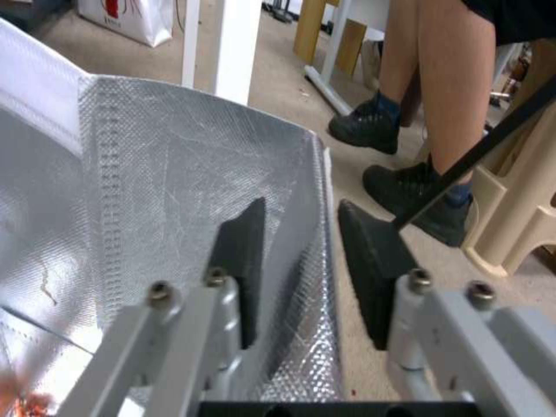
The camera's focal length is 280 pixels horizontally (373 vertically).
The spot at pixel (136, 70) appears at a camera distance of 95 cm.
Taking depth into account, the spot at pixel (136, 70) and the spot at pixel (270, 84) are 55 cm apart.
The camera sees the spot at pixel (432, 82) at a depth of 63 cm.
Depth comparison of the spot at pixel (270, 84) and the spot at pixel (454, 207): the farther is the spot at pixel (270, 84).
